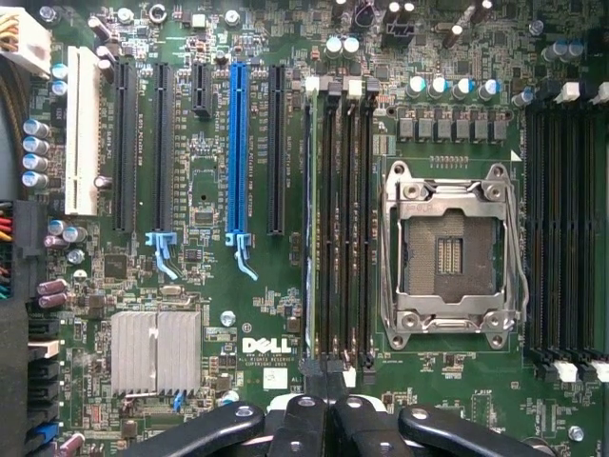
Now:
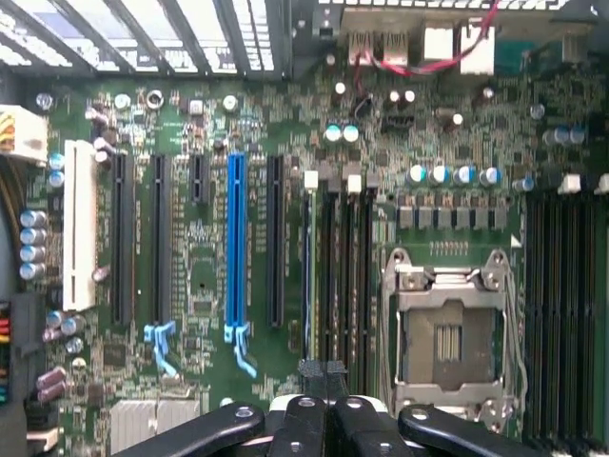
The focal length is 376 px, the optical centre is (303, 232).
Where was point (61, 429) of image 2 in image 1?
[62, 341]
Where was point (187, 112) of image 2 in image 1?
[190, 26]
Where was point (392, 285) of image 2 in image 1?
[393, 196]
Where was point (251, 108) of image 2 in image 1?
[253, 23]
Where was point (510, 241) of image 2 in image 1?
[510, 156]
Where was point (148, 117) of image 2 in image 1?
[151, 31]
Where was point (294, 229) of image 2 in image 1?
[295, 142]
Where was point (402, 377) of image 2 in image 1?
[403, 288]
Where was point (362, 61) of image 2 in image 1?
out of view
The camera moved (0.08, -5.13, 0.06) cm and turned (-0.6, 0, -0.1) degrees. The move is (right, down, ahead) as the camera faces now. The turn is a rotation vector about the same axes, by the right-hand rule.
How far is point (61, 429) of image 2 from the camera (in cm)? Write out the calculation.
Same point in image 1: (62, 341)
Lens distortion: small
Corrected for the turn = (62, 341) rotated by (0.6, 0, 0.1) degrees = (63, 336)
Disparity in y = 336 - 429 = -93 px
Pixels from centre = 336 - 232 = 104 px
Depth = (focal length * move down - pixels from centre * move ahead) / disparity = (376 * (-5.13) - 104 * 0.06) / (-93) = (-1928.88 - 6.24) / (-93) = -1935.12 / (-93) = 20.8 cm
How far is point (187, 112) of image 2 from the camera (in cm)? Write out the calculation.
Same point in image 1: (190, 26)
Lens distortion: small
Corrected for the turn = (190, 26) rotated by (0.6, 0, 0.1) degrees = (190, 21)
Disparity in y = 21 - 112 = -91 px
Pixels from centre = 21 - 232 = -211 px
Depth = (focal length * move down - pixels from centre * move ahead) / disparity = (376 * (-5.13) - (-211) * 0.06) / (-91) = (-1928.88 - (-12.66)) / (-91) = -1916.22 / (-91) = 21.1 cm
